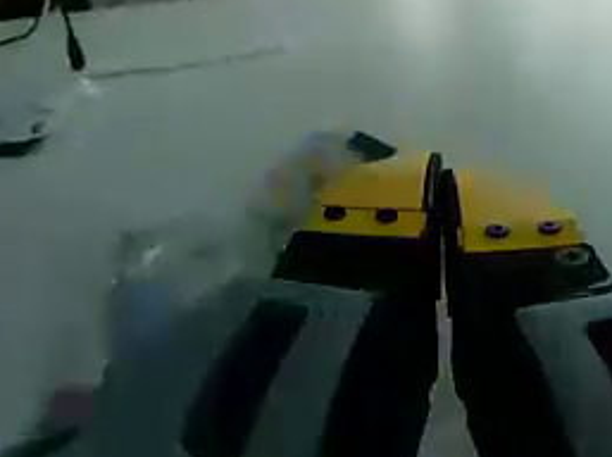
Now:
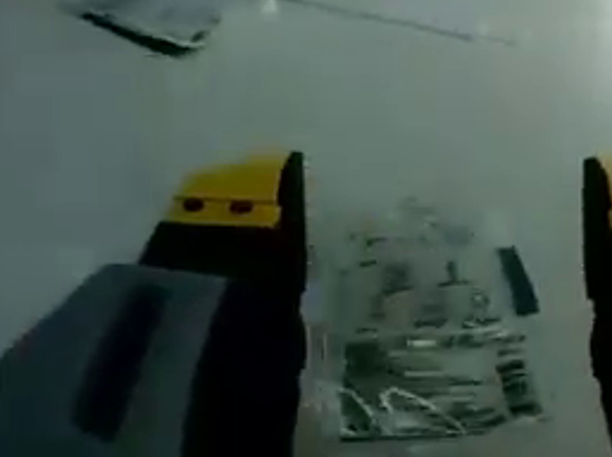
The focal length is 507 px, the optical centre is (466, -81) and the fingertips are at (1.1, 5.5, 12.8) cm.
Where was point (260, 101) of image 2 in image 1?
[114, 166]
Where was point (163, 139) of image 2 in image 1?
[45, 228]
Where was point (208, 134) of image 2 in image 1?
[82, 209]
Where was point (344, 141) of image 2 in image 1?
[206, 168]
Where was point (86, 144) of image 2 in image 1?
out of view
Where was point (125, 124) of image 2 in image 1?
[8, 228]
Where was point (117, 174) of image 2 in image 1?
[22, 273]
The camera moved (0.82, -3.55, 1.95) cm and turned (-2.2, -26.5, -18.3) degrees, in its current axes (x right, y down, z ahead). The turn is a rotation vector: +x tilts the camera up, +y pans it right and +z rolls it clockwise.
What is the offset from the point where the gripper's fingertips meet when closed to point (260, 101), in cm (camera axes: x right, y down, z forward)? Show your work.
Same point in image 1: (114, 166)
Lens distortion: too large to triangulate
Estimated depth: about 29.6 cm
Right of the camera: about -13.4 cm
Down from the camera: about 11.9 cm
From the fingertips = (right, down, depth) - fingertips = (-13.4, 11.9, 29.6) - (1.1, 5.5, 12.8) = (-14.5, 6.4, 16.8) cm
Would closing now pinch that exact spot? no
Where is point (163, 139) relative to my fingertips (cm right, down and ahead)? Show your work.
Same point in image 1: (45, 228)
Lens distortion: too large to triangulate
Estimated depth: about 22.3 cm
Right of the camera: about -16.7 cm
Down from the camera: about 12.1 cm
From the fingertips = (right, down, depth) - fingertips = (-16.7, 12.1, 22.3) - (1.1, 5.5, 12.8) = (-17.8, 6.6, 9.5) cm
Would closing now pinch that exact spot? no
